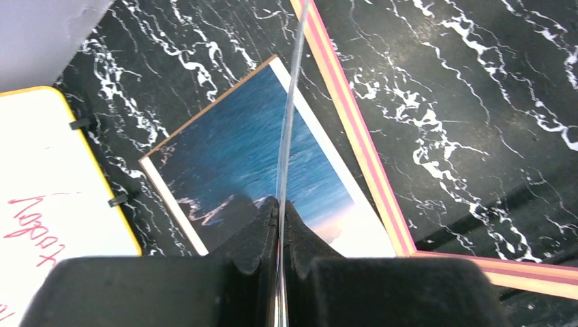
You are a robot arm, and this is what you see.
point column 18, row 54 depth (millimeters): 456
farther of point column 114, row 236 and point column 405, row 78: point column 114, row 236
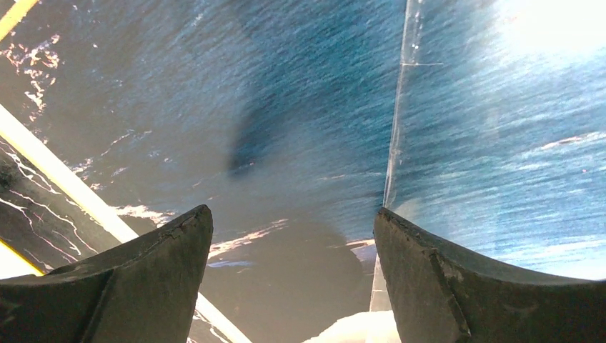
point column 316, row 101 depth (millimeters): 122
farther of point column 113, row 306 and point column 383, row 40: point column 383, row 40
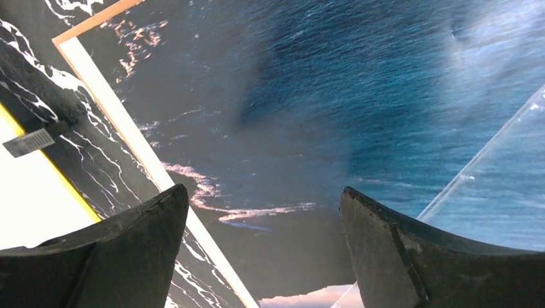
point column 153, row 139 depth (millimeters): 188
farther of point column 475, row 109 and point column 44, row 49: point column 44, row 49
